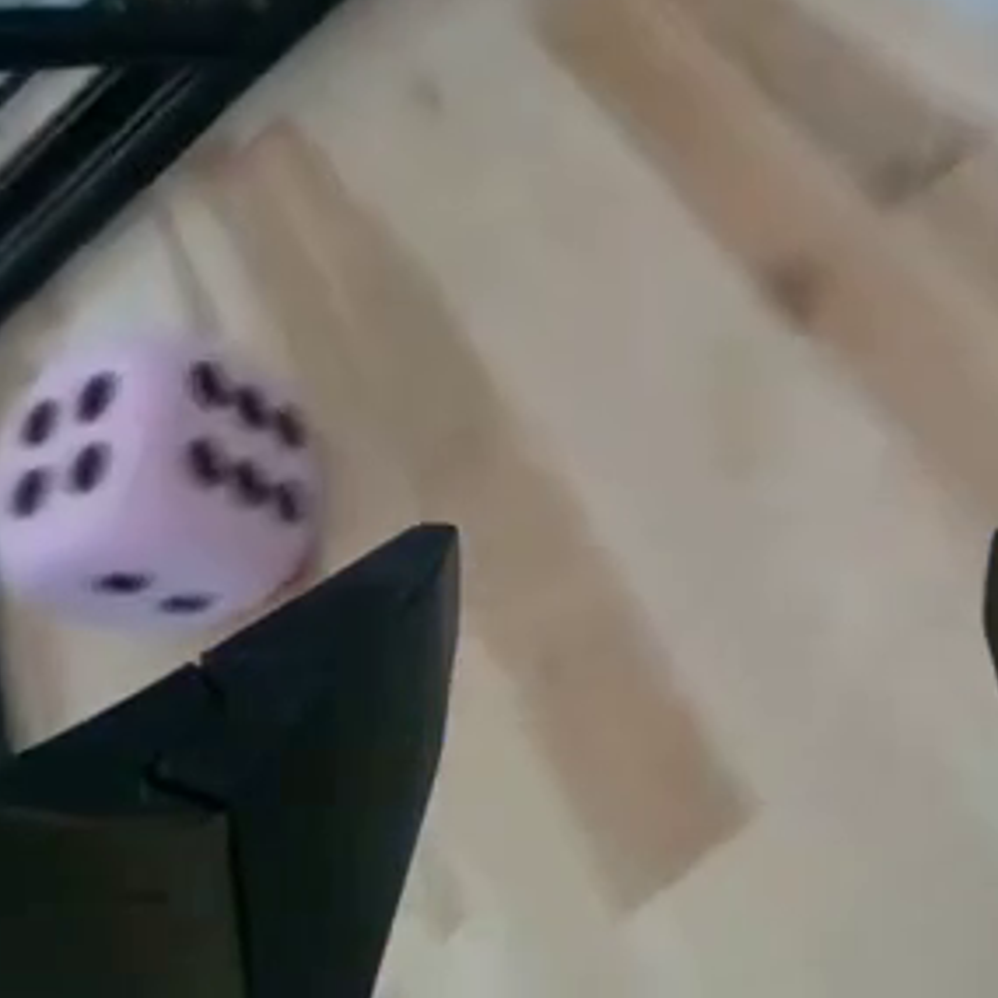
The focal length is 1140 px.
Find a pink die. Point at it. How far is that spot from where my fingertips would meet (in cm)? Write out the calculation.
Where the fingertips would meet: pixel (728, 568), depth ≈ 10.9 cm
Pink die: pixel (152, 474), depth ≈ 34.3 cm
Forward = object depth − fingertip depth = 34.3 − 10.9 = 23.4 cm
Right of the fingertips ≈ -15.1 cm
Down from the fingertips ≈ 1.2 cm
Distance = √(forward² + right² + down²) = √(23.4² + (-15.1)² + 1.2²) = 27.9 cm
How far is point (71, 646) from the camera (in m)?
0.438
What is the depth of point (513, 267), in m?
0.409
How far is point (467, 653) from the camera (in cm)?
35.4
